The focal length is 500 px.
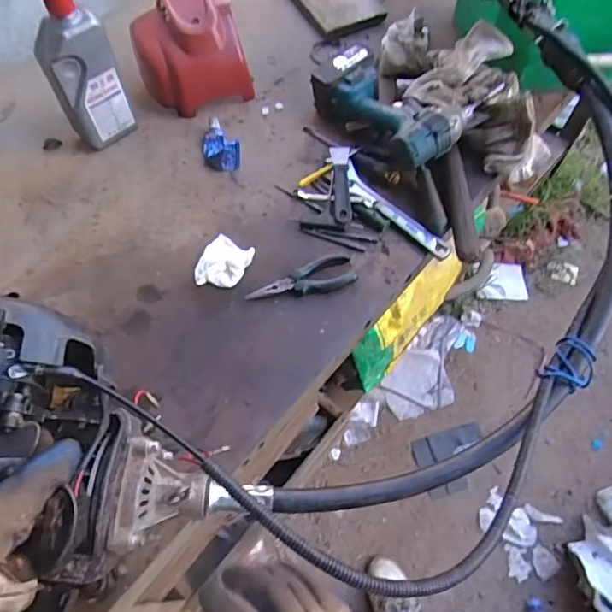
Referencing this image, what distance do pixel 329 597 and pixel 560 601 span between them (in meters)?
1.123

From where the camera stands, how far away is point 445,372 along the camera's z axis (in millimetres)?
1540

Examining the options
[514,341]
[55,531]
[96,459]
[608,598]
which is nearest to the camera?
[55,531]

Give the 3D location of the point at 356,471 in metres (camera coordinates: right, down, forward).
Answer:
(0.142, 0.462, 1.411)

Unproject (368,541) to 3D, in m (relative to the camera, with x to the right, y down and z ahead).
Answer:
(0.165, 0.617, 1.321)

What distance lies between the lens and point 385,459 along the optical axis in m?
1.428

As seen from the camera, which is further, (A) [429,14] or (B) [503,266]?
(B) [503,266]

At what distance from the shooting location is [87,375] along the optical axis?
1.241 feet

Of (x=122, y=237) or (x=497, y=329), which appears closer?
(x=122, y=237)

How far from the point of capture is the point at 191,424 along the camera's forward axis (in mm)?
618

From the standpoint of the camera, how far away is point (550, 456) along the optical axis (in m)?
1.439

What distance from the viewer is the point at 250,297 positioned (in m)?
0.703

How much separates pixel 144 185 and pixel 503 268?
1270mm

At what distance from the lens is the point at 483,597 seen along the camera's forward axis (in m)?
1.260

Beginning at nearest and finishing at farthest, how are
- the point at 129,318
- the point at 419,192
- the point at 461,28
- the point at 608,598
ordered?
the point at 129,318
the point at 419,192
the point at 461,28
the point at 608,598

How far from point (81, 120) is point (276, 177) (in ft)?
1.019

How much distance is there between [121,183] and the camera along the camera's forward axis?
79.7 cm

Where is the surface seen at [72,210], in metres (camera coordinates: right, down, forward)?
(-0.357, -0.146, 0.771)

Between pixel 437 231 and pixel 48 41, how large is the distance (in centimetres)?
60.6

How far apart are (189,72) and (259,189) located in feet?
0.740

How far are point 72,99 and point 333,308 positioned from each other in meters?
0.493

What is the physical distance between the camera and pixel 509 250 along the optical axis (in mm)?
1747

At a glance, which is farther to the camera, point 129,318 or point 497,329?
point 497,329
